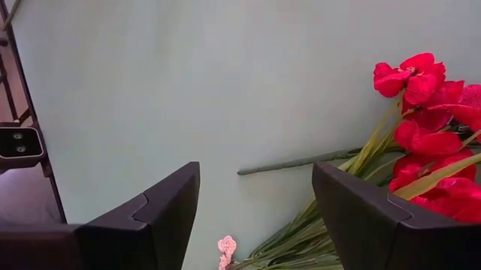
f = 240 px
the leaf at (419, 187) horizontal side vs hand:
Right.
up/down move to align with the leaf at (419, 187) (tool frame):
0.007 metres down.
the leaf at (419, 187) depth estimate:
0.112 metres.
